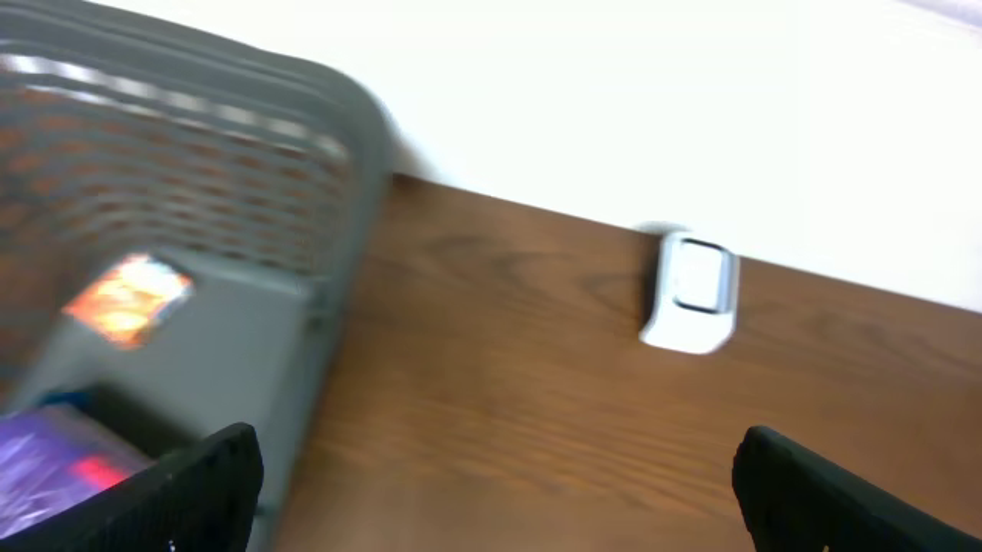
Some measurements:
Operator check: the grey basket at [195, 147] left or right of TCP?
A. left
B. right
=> A
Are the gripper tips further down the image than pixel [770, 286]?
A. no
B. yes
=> B
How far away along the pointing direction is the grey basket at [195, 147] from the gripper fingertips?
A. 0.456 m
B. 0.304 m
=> B
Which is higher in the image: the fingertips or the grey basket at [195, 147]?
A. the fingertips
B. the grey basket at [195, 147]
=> B
